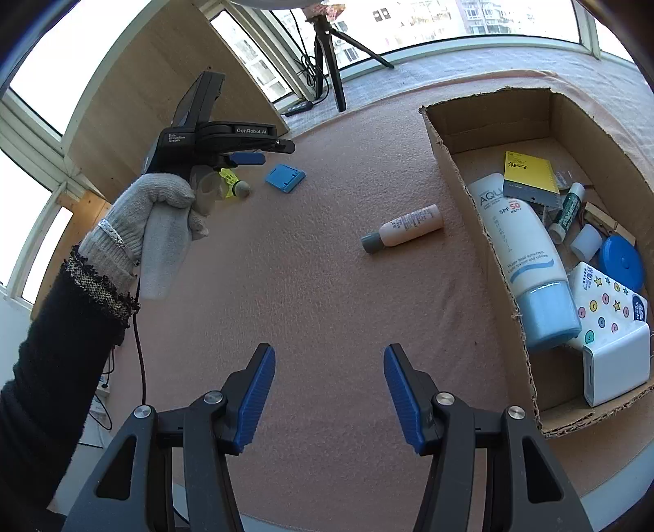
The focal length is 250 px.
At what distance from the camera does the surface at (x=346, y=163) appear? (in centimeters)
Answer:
About 28.8 cm.
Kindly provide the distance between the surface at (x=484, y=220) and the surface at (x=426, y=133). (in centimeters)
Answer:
About 17.0 cm.
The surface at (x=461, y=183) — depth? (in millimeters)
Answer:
About 130 mm.
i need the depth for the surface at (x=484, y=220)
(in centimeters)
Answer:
About 14.8 cm.
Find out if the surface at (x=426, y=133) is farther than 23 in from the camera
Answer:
No.
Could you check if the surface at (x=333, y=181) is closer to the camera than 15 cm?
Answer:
No.
